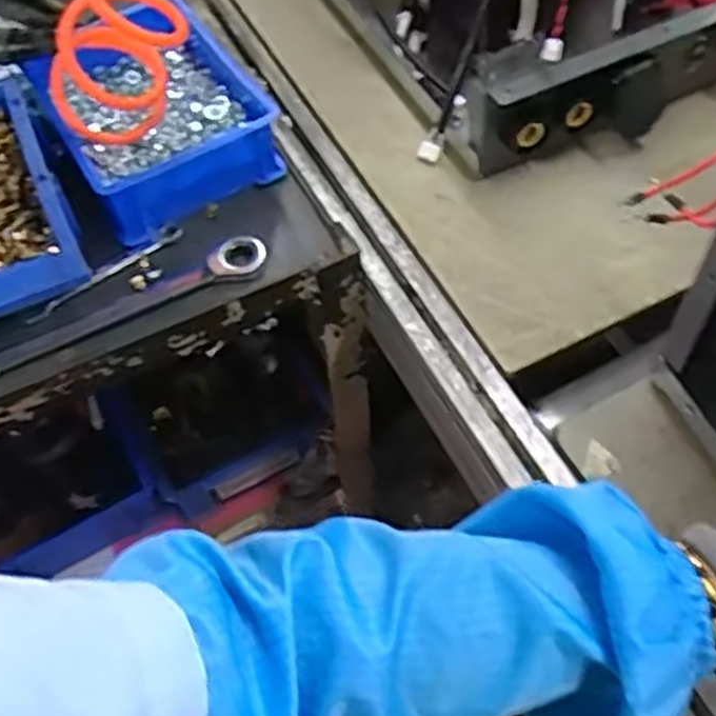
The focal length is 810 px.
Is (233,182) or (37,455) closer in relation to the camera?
(233,182)

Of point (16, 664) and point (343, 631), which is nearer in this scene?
point (16, 664)

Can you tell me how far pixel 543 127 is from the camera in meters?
0.607

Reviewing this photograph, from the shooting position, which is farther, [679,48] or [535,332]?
[679,48]

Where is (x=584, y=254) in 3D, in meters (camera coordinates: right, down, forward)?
(0.174, -0.079, 0.607)

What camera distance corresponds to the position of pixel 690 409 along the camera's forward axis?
0.506 meters

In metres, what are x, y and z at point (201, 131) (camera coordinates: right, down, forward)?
(-0.125, -0.182, 0.639)

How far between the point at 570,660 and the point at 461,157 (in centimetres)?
44.1

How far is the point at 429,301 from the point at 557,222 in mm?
128

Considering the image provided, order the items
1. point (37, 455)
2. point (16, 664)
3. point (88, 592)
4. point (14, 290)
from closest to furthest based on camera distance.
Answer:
point (16, 664) → point (88, 592) → point (14, 290) → point (37, 455)

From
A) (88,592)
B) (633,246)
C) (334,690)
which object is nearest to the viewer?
(88,592)

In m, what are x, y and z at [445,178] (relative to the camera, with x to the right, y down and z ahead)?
(0.071, -0.146, 0.644)

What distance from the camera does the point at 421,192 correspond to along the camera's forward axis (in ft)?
2.077

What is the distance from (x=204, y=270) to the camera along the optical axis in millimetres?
594

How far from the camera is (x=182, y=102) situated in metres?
0.656

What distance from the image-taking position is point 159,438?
38.09 inches

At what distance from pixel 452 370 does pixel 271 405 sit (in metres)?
0.458

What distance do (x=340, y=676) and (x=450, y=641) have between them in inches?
1.82

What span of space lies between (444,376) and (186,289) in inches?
7.80

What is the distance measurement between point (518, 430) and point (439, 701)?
23.7cm

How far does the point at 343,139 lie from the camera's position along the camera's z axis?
2.113 feet

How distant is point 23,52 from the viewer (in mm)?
614

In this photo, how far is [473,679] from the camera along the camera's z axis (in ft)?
1.080
